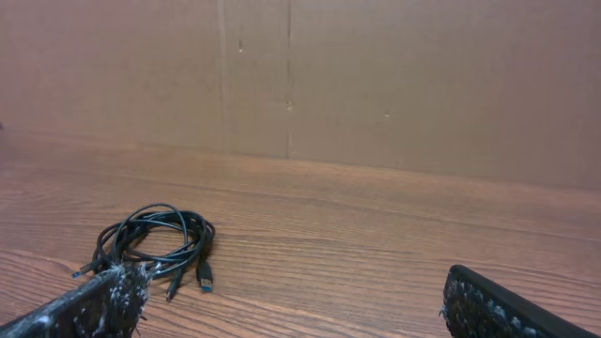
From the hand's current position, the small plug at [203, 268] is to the left.
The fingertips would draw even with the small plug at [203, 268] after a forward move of 8 inches.
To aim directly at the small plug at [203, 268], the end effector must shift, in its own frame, down.
